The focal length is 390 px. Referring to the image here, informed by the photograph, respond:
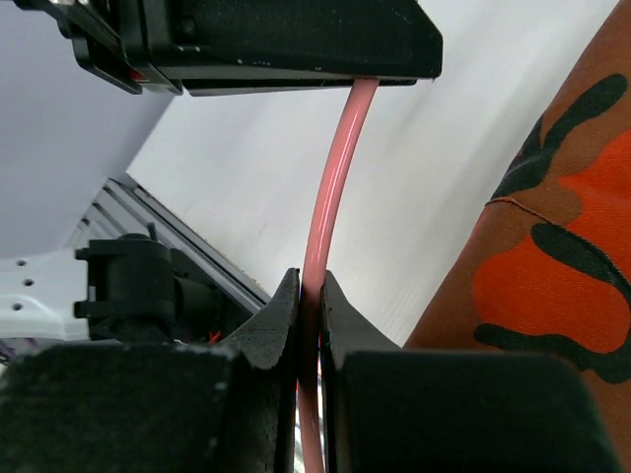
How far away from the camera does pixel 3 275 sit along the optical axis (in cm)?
27.0

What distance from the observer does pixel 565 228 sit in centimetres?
14.4

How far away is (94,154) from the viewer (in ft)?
1.860

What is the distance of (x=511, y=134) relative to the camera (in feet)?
1.107

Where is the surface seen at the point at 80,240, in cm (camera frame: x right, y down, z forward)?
(-36.2, 0.8, 58.5)

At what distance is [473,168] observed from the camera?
344 mm

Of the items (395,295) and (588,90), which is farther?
(395,295)

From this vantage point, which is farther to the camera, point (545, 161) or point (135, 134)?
point (135, 134)

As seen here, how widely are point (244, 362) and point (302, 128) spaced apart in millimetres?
433

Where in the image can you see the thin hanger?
(340, 157)

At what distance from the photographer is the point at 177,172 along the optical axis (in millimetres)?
528

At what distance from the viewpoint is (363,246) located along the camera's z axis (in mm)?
370

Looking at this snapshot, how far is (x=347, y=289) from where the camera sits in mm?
365

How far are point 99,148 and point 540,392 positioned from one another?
65.2cm

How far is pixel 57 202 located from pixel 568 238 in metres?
0.634

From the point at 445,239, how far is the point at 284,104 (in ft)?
0.862

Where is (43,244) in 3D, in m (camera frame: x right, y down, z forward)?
(-0.410, 0.013, 0.573)
